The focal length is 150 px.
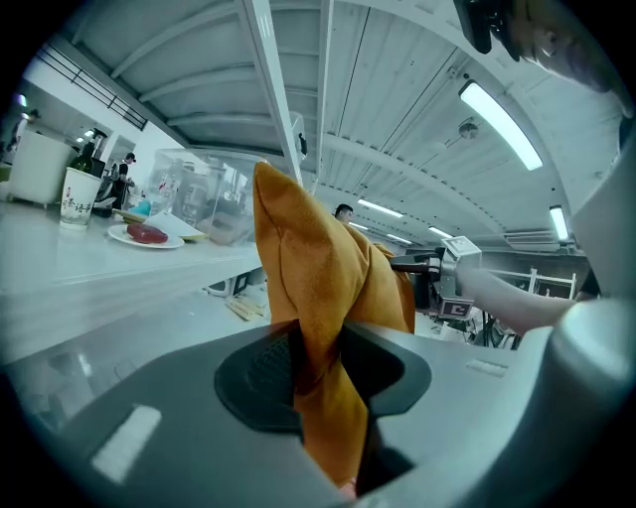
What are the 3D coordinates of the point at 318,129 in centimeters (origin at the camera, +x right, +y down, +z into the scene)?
(-1.3, -78.3, 81.5)

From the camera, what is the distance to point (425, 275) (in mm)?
272

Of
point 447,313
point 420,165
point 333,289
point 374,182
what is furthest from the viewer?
point 374,182

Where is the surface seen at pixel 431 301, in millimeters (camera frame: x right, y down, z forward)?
(219, 101, 248)

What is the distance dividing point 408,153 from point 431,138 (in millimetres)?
480

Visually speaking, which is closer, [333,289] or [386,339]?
[386,339]

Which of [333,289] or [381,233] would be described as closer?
[333,289]

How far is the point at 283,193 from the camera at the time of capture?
9.7cm

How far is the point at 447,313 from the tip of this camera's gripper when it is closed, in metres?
0.247

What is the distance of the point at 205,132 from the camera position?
17.36 inches

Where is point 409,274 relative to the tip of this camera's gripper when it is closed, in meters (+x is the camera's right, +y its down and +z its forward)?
(0.185, -0.001, 0.185)

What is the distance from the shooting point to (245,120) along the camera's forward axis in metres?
0.365

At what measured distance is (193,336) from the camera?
0.443 meters

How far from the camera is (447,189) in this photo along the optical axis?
2206 mm

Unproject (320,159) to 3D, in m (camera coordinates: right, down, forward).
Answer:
(0.000, -0.814, 1.218)

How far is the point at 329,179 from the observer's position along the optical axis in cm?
363.4

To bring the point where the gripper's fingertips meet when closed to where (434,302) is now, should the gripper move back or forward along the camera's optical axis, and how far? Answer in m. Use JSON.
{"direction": "forward", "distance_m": 0.131}

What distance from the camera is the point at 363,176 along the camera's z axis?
3.010 meters

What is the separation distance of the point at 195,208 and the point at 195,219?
0.120ft

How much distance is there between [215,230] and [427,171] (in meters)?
3.050

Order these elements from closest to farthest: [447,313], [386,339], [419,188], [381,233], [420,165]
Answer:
1. [386,339]
2. [447,313]
3. [420,165]
4. [419,188]
5. [381,233]

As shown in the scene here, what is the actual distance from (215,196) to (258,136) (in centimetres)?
28.1

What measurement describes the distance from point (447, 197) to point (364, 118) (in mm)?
2099

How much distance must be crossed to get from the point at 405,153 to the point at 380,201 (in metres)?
2.053

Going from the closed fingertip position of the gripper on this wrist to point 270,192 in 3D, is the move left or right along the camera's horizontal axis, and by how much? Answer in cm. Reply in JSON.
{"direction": "left", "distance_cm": 4.2}

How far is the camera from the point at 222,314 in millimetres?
674

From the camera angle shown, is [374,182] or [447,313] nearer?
[447,313]
